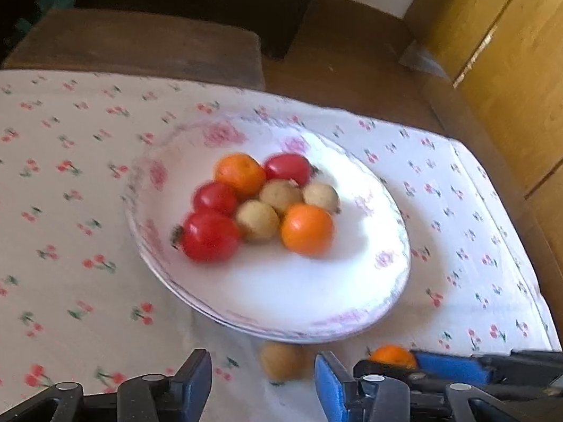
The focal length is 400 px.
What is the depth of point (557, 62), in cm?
58.3
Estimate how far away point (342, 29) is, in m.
1.150
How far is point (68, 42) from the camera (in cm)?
33.4
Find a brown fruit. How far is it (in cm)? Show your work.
Position in the image: (282, 361)
Opposite edges: (260, 363), (307, 363)
Size in the image = 307 - 260 = 47 px
Actual size ≈ 2.5 cm
Distance = focal length * actual size / size in the image = 400 * 2.5 / 47 = 21.3 cm
